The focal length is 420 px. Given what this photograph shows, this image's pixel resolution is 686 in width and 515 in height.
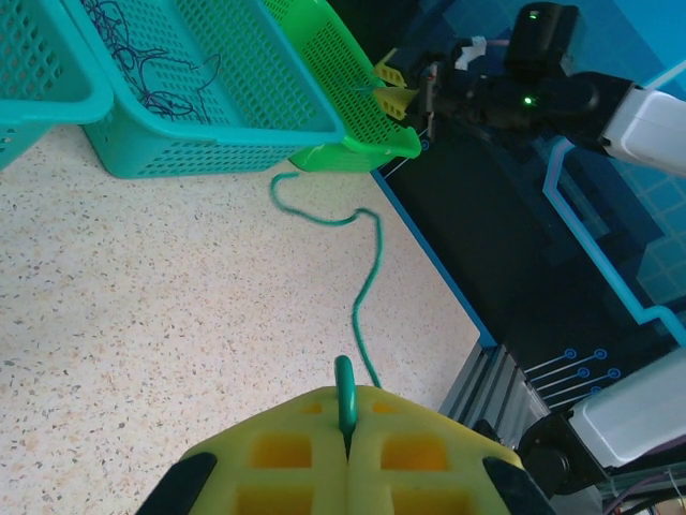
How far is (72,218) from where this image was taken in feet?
1.030

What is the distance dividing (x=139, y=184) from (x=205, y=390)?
193 millimetres

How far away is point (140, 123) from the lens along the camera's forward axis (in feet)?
0.891

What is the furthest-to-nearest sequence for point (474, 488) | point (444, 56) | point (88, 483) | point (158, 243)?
point (444, 56) > point (158, 243) > point (88, 483) > point (474, 488)

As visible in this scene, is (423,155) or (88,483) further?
(423,155)

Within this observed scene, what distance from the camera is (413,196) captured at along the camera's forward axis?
75.6 centimetres

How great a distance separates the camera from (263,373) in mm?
360

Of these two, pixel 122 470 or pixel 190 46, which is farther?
pixel 190 46

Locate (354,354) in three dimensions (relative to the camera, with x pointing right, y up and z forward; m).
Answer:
(0.012, -0.106, 0.453)

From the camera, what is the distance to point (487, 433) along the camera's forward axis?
21.28 inches

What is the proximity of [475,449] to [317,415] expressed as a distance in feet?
0.092

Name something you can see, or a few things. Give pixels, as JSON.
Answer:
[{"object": "thin green wire", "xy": [367, 280]}]

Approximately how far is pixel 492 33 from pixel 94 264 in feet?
2.053

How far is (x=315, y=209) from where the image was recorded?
0.549 meters

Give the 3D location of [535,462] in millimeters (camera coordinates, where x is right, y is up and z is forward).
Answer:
(182, -195, 392)

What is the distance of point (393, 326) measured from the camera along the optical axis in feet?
1.746

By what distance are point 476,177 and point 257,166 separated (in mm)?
389

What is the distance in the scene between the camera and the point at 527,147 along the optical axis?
2.109ft
